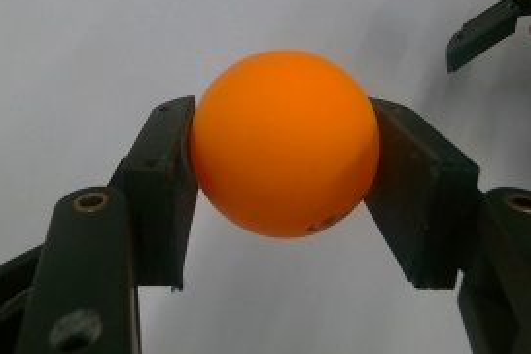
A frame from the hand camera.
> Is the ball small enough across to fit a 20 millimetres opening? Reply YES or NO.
NO
